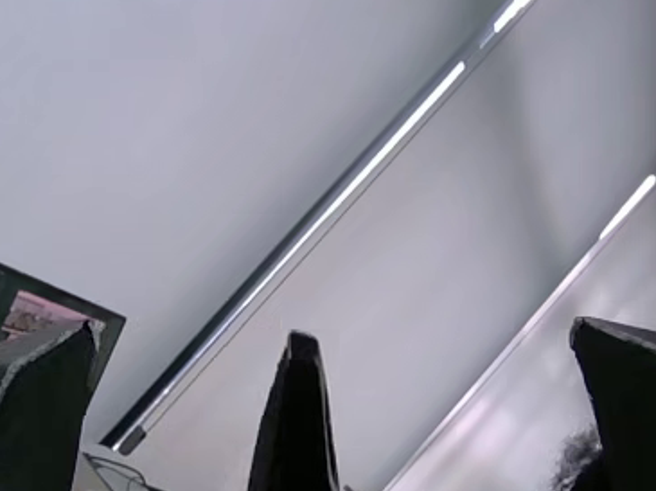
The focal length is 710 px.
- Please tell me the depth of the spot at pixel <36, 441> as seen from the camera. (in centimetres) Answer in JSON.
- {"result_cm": 7.6}
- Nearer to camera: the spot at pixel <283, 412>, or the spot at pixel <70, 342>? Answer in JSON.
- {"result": "spot at pixel <70, 342>"}
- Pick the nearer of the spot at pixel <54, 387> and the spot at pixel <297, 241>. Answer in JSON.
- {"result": "spot at pixel <54, 387>"}
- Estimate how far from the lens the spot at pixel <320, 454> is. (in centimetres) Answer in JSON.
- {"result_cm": 11.6}
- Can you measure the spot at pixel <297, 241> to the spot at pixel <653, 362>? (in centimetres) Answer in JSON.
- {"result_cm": 139.2}
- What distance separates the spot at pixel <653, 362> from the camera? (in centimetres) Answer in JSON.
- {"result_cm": 8.5}
